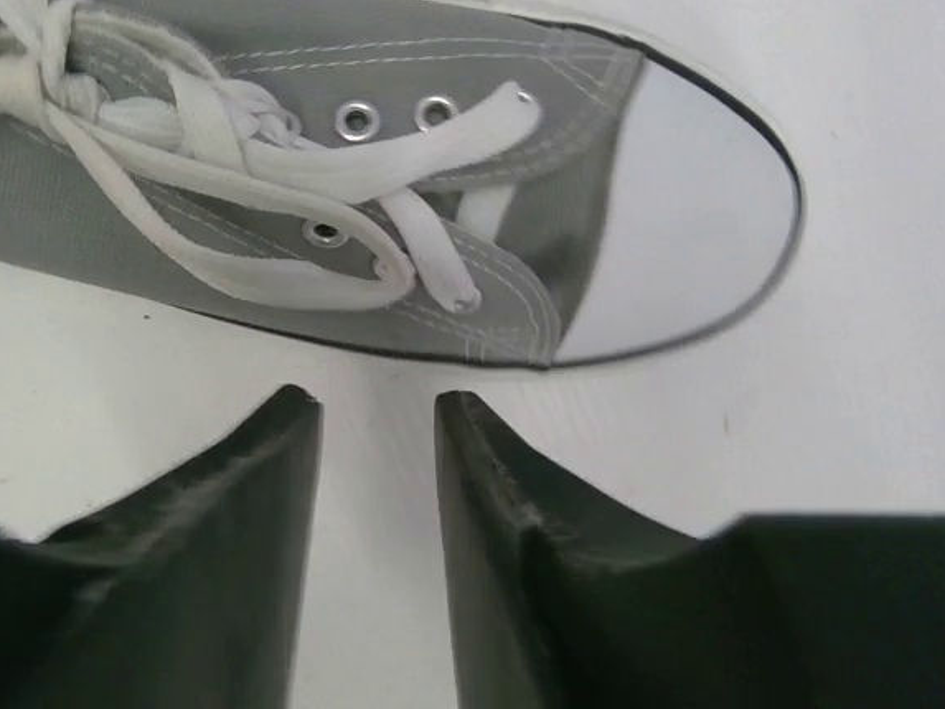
Prompt: how much further does the gripper need to advance to be level with the shoe at (365, 172)
I need it in inches.
Response: 0.8 in.

Prompt: how much further does the gripper need to advance to be level with the white rubber toe cap
I need it in inches.
Response: 2.6 in.

Prompt: how much do we shift the wrist sideways to center the fingers on the white rubber toe cap
I need it in inches.
Response: Right 3.5 in.

